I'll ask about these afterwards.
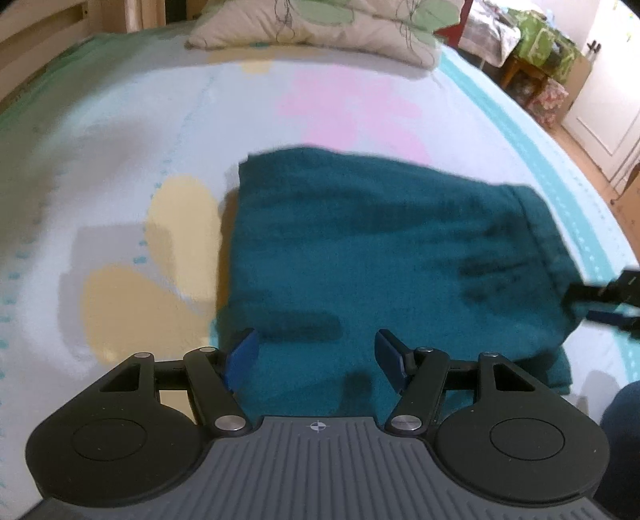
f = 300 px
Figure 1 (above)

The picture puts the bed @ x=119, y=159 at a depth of 25.5 cm.
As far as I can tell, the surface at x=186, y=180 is 24.9 cm from the camera.
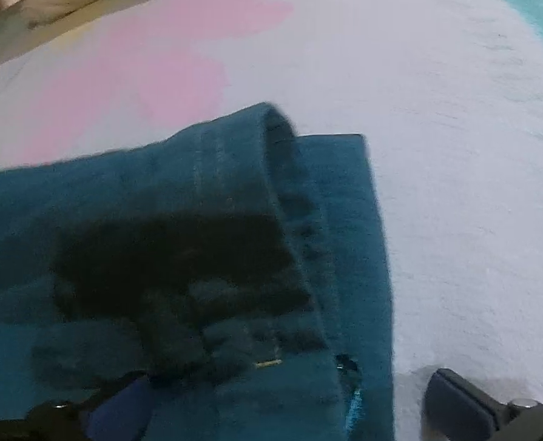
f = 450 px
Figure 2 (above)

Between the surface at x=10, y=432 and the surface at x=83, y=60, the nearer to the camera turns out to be the surface at x=10, y=432.
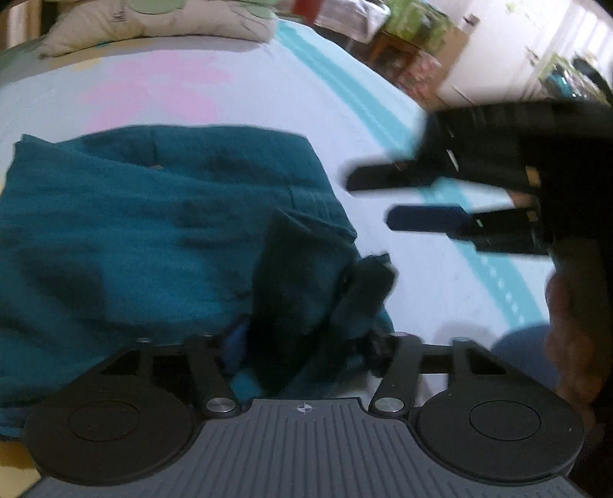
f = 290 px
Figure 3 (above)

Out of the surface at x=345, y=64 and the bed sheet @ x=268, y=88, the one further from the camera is the surface at x=345, y=64.
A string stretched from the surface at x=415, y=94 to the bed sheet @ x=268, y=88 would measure 189.8 cm.
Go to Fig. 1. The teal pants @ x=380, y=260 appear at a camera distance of 18.6 cm.
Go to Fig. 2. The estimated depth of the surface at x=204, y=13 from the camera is 37.4 cm.
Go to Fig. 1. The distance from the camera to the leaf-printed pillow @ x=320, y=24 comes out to 44.6 cm.
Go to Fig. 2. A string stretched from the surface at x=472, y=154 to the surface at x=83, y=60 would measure 35.5 cm.
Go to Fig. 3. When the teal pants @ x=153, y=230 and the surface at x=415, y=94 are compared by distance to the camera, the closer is the teal pants @ x=153, y=230.
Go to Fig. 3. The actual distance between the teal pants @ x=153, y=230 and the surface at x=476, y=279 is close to 28.5 cm.
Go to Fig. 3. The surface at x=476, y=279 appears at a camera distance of 25.5 cm.
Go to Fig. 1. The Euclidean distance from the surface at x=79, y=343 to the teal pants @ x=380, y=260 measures 21.6 cm.
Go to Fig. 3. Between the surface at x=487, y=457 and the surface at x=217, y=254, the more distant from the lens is the surface at x=217, y=254.
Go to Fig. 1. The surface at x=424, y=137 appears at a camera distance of 34.8 cm.
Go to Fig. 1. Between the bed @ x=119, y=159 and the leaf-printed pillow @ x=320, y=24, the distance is 46.4 cm.
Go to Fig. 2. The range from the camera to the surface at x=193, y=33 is 34.5 cm.
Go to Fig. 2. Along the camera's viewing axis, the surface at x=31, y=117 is 33.2 cm out.
